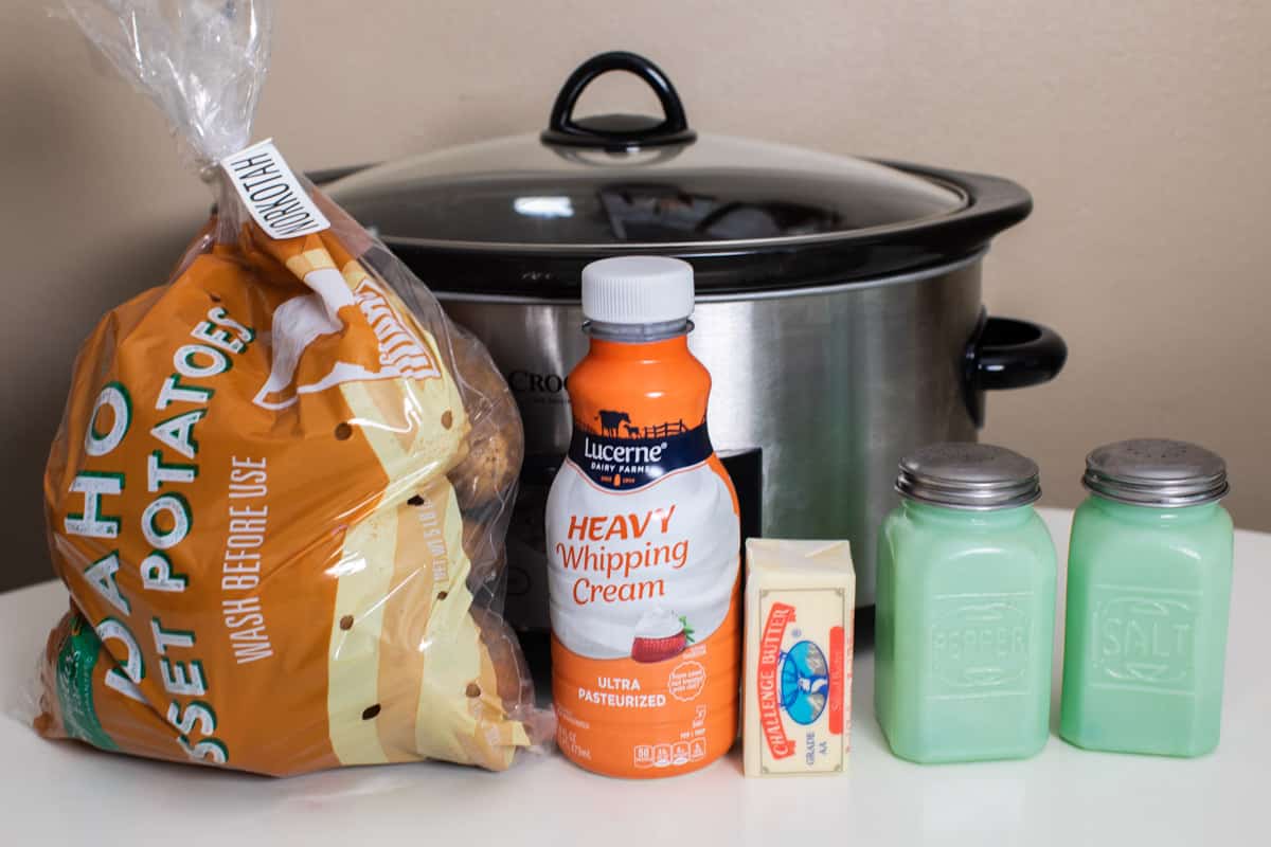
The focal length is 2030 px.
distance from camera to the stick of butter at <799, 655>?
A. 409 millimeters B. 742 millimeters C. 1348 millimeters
B. 742 millimeters
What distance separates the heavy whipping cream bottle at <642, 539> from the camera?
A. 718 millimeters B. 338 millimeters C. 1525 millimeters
A. 718 millimeters
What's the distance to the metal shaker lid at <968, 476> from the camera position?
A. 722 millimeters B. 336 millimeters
A. 722 millimeters
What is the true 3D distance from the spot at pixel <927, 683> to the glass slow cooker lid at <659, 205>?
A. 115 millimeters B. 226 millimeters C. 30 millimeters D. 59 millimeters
B. 226 millimeters
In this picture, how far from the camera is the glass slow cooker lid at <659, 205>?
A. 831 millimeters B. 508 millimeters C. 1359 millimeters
A. 831 millimeters
